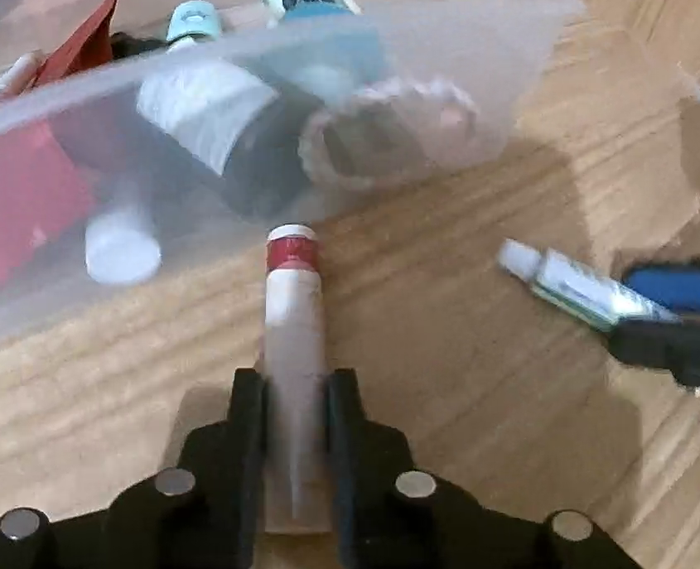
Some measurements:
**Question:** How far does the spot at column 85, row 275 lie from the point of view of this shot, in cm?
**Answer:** 12

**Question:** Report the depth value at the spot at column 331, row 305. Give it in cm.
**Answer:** 15

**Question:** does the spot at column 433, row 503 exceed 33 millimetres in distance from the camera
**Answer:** yes

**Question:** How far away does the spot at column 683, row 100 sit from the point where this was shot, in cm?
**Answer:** 26

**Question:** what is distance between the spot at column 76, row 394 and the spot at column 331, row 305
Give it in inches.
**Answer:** 3

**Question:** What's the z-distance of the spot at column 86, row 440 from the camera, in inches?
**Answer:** 5

